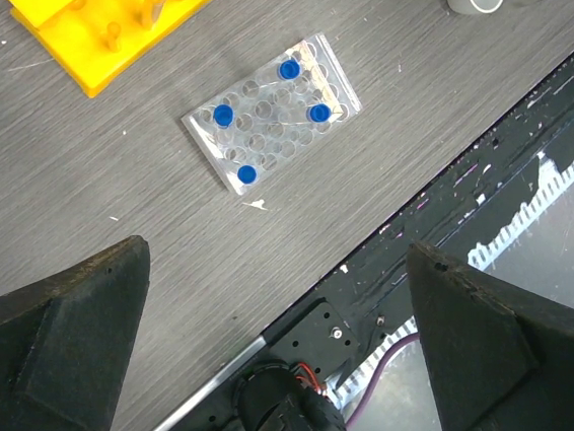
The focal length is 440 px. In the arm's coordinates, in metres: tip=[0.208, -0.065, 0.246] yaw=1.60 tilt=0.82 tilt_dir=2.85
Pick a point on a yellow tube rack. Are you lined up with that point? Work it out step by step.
Yellow tube rack: pixel (99, 11)
Going straight down, the gripper lands at: (190, 185)
Offset right in the picture ~ -0.064 m
Offset up in the picture ~ 0.130 m
Picture right, in the arm's axes = (cos(yaw), sin(yaw)) = (cos(1.60), sin(1.60)) = (-0.029, 1.000)
Picture up, in the arm's axes = (-sin(yaw), cos(yaw)) = (-1.000, -0.029)
Move = offset right * picture right + offset up * picture up = -0.064 * (-0.029, 1.000) + 0.130 * (-1.000, -0.029) = (-0.128, -0.068) m
Goal = tip + move = (0.208, -0.065) + (-0.128, -0.068) = (0.080, -0.133) m
Distance to move = sqrt((-0.128)**2 + (-0.068)**2) = 0.145 m
Lined up (within 0.02 m)? 0.145 >= 0.02, so no
